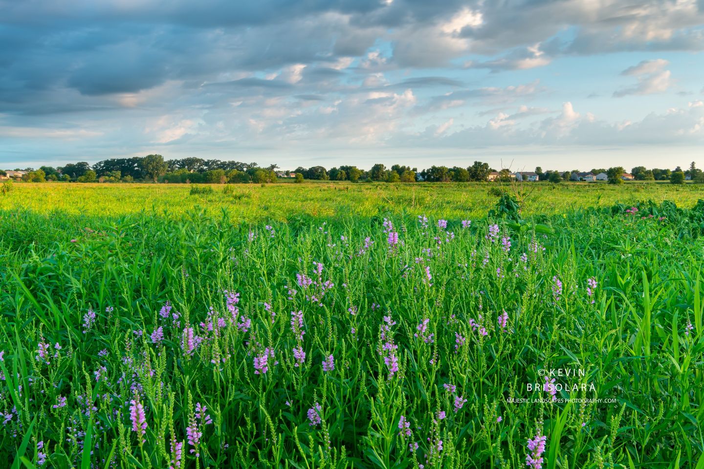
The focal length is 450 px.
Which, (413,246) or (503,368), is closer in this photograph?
(503,368)

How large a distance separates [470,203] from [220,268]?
13931 millimetres

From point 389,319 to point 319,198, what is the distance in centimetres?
1889

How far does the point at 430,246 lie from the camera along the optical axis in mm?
4832

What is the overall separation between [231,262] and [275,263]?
0.69 metres

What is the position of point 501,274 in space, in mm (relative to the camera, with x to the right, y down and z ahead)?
(1137, 306, 3408)

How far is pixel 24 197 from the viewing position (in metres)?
20.0

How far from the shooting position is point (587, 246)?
6.25m

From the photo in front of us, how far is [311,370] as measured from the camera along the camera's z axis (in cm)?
266

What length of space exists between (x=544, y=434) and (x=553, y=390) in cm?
24

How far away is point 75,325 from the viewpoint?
13.7 ft

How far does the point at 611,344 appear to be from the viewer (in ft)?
9.07

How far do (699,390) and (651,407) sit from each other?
1.38ft

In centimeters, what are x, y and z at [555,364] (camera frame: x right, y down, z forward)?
(129, 82, 285)

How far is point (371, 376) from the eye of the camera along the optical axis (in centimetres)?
254

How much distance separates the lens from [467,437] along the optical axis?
2.44m

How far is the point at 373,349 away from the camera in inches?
116

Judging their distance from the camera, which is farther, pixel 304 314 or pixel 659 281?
pixel 659 281

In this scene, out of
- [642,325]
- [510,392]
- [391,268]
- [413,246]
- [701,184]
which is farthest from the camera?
[701,184]

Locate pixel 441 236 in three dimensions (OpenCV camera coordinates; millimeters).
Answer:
(999, 24, 5000)

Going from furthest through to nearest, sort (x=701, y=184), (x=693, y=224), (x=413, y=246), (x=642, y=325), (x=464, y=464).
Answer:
(x=701, y=184)
(x=693, y=224)
(x=413, y=246)
(x=642, y=325)
(x=464, y=464)

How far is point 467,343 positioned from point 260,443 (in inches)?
53.5
